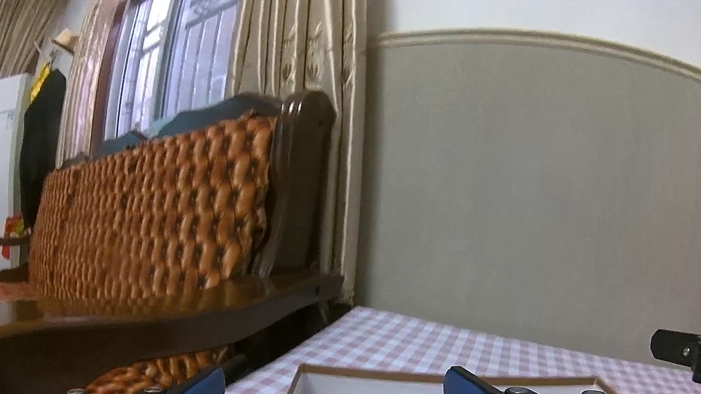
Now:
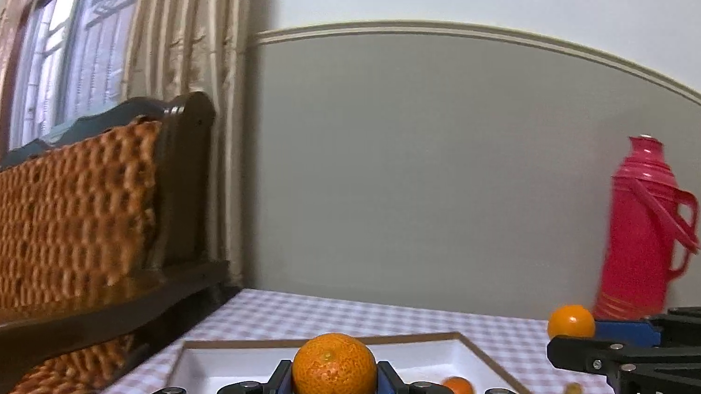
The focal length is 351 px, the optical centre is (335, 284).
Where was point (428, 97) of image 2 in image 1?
[561, 113]
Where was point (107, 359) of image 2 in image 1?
[194, 365]
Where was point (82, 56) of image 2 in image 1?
[182, 55]
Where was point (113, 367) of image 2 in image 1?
[197, 372]
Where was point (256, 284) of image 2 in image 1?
[369, 303]
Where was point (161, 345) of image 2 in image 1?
[262, 361]
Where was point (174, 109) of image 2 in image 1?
[291, 106]
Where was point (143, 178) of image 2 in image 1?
[255, 176]
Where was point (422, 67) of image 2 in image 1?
[553, 80]
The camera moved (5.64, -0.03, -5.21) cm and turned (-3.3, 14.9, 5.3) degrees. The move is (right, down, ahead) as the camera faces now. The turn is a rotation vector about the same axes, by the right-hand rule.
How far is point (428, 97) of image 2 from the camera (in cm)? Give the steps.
In image 1: (561, 113)
Lens distortion: too large to triangulate
Depth ~ 55.7 cm
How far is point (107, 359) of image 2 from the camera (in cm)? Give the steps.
In image 1: (194, 365)
Lens distortion: too large to triangulate
Depth ~ 52.7 cm
